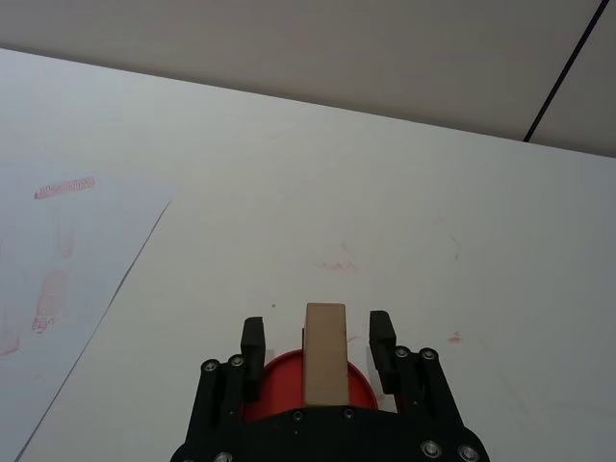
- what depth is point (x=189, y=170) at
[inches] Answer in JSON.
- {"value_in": 12.0}
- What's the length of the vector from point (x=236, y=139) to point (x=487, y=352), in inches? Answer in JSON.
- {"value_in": 9.9}
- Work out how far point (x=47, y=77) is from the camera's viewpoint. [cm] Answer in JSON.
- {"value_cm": 37.1}
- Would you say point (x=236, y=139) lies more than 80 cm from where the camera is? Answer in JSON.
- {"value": false}
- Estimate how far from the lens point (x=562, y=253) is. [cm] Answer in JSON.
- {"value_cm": 26.8}
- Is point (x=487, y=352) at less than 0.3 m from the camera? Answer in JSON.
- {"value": true}
